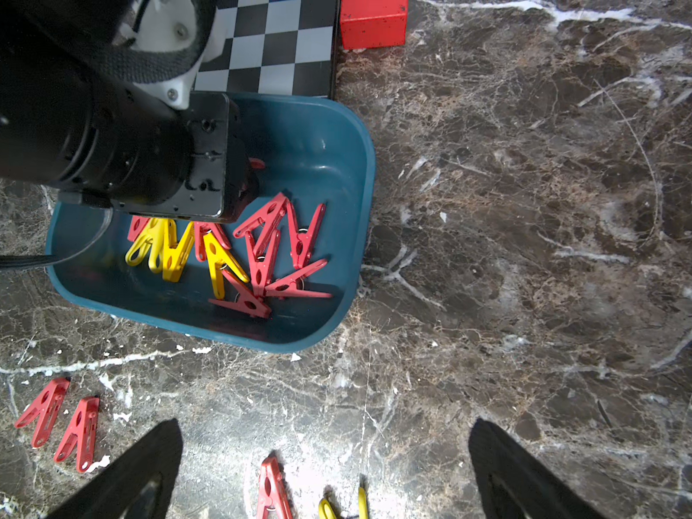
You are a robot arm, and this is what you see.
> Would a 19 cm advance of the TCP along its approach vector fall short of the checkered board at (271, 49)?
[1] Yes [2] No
[1] Yes
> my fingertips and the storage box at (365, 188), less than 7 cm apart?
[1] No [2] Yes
[1] No
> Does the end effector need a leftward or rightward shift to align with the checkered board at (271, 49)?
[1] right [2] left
[2] left
